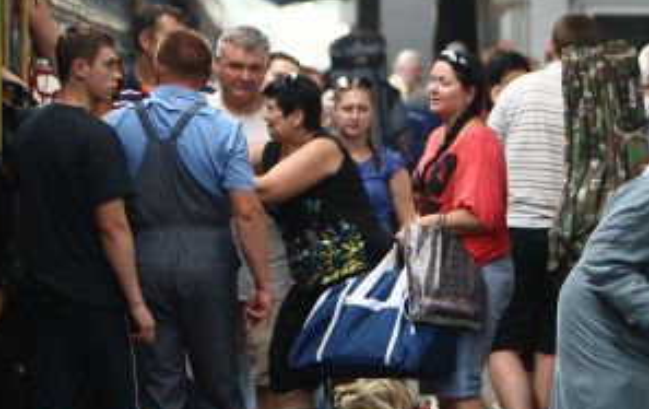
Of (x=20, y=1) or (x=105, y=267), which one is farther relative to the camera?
(x=20, y=1)

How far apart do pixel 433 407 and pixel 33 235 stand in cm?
295

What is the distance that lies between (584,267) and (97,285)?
154cm

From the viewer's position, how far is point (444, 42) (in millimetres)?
37655

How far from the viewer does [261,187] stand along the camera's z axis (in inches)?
417

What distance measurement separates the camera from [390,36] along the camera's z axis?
40615 mm

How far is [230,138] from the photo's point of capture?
32.1 feet

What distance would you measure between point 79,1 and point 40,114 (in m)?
6.44

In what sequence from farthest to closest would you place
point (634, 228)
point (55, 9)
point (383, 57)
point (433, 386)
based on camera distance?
1. point (383, 57)
2. point (55, 9)
3. point (433, 386)
4. point (634, 228)

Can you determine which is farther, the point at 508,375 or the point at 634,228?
the point at 508,375

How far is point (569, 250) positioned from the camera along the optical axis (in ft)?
36.7

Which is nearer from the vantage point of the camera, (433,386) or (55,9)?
(433,386)

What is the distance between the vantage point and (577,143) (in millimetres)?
11274

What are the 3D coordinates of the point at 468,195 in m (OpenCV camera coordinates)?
(0.49, -0.03, 10.59)

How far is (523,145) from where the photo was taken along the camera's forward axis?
11.6 meters

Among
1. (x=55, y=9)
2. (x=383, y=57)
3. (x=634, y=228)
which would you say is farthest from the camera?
(x=383, y=57)

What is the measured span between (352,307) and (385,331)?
0.16 m

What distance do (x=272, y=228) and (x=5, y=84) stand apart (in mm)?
1174

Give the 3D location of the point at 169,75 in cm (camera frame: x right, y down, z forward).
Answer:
(-50, -42, 998)

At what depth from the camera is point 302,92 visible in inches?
428

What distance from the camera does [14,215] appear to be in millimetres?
11240

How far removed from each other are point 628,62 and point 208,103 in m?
1.99

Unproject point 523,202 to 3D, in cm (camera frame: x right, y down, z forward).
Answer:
(75, -1, 1159)
